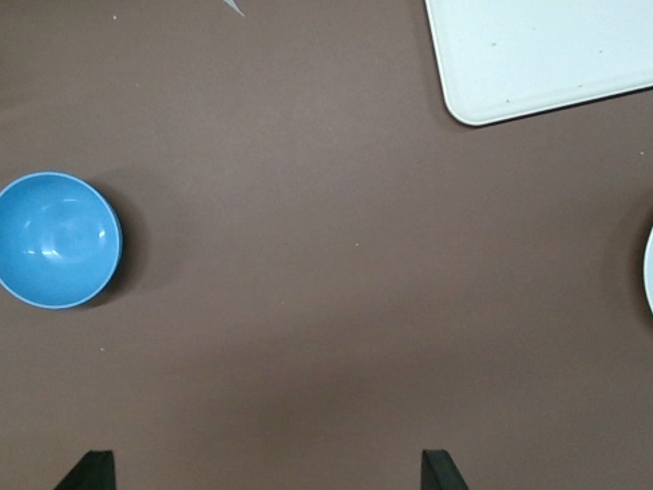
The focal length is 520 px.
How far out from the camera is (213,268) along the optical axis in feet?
1.820

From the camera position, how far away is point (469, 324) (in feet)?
1.871

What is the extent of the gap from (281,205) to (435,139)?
17.7 cm

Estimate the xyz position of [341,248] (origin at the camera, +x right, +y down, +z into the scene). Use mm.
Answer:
(16, 4, 560)

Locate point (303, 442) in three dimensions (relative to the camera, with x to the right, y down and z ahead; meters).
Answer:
(-0.027, 0.221, 0.570)

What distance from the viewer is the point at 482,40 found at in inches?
21.80

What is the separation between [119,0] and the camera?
1.754ft

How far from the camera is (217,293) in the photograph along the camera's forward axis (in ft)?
1.826

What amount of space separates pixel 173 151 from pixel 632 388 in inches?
22.30

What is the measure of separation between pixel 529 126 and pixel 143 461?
1.832 ft

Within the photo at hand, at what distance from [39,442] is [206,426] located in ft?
0.627

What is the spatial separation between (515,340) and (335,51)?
36.6 centimetres

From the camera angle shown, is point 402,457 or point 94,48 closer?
point 94,48

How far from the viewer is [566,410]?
22.87 inches

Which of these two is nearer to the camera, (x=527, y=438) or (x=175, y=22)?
(x=175, y=22)

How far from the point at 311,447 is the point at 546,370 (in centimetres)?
27.5

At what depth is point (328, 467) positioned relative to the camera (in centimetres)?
57.3

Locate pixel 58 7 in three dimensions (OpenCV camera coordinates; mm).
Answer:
(-279, -247, 532)

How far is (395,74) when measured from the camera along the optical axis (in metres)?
0.552

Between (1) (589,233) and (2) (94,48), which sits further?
(1) (589,233)

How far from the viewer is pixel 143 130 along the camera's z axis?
1.782ft
